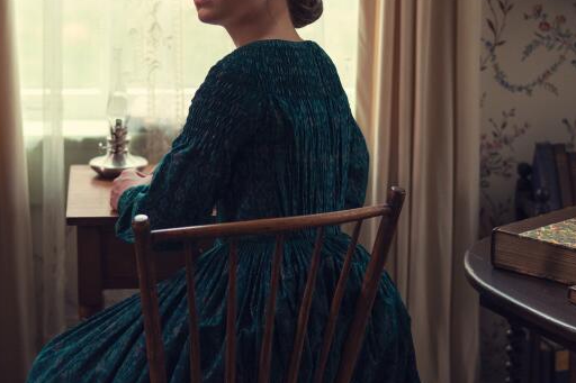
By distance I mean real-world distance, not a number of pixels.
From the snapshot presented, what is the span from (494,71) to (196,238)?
1.42 meters

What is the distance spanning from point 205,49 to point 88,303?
76cm

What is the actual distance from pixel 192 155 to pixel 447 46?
1.08 meters

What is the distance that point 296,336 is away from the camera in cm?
240

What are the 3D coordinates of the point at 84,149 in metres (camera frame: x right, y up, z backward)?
(-0.49, 0.10, -3.43)

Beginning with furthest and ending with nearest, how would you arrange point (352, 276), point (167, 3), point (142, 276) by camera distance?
point (167, 3), point (352, 276), point (142, 276)

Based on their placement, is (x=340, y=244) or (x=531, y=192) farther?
(x=531, y=192)

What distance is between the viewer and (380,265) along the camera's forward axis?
7.91 feet

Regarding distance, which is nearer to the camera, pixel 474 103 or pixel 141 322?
pixel 141 322

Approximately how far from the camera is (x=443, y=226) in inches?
134

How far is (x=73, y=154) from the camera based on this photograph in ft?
11.3

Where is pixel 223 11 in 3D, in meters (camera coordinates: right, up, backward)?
(-0.12, 0.32, -2.57)

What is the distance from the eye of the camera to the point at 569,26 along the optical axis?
3482 mm

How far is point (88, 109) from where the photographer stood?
3406mm

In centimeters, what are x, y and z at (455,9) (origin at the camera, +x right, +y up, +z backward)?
(39, 42, -334)

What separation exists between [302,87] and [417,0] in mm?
850

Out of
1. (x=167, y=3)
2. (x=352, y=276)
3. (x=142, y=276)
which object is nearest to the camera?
(x=142, y=276)

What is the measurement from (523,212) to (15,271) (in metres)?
1.22

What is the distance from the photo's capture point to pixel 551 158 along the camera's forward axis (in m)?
3.38

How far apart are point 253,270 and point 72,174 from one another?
82 centimetres

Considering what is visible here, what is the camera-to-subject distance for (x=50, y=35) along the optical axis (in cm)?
329

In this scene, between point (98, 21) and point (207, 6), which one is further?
point (98, 21)

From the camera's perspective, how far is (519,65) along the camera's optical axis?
349 cm
